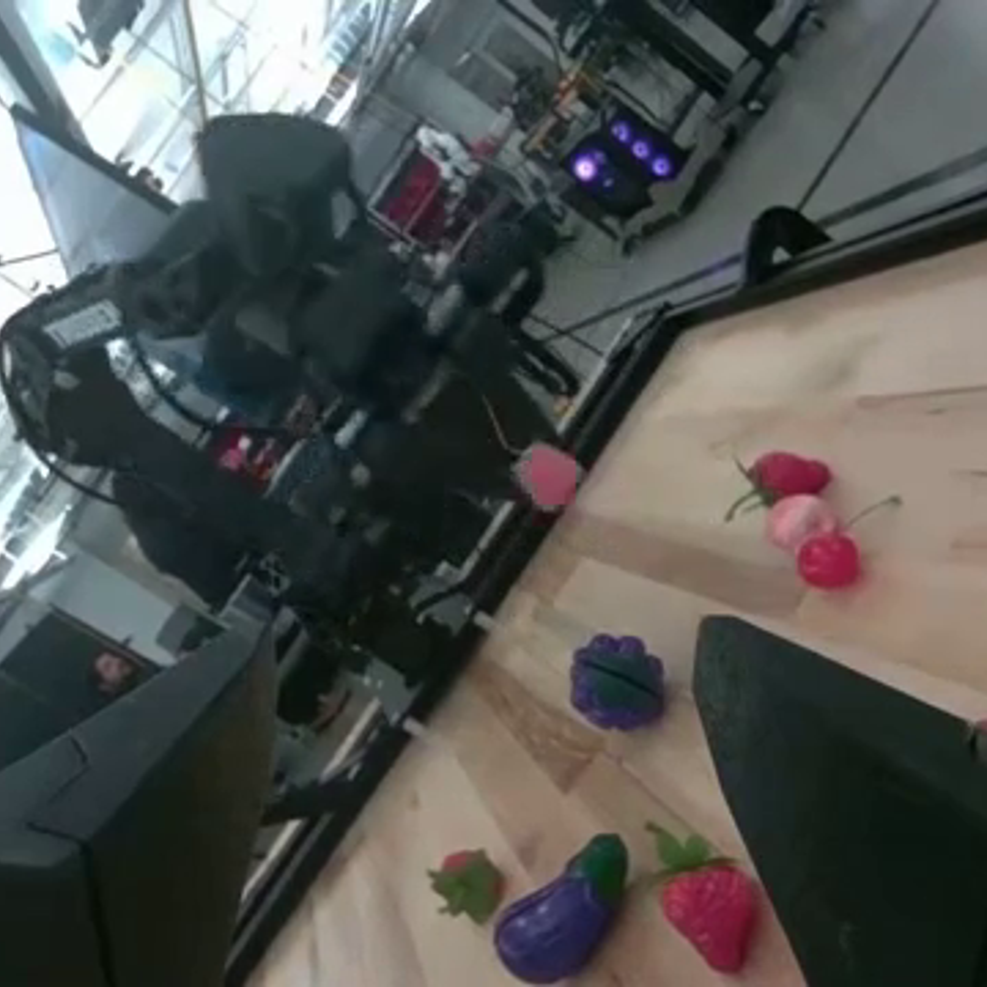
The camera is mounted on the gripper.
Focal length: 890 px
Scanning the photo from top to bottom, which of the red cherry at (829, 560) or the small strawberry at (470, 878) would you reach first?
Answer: The red cherry
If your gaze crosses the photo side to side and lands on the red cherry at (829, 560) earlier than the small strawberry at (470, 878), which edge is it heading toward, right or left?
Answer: Left
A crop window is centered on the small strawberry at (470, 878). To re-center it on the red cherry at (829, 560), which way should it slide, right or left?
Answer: Right
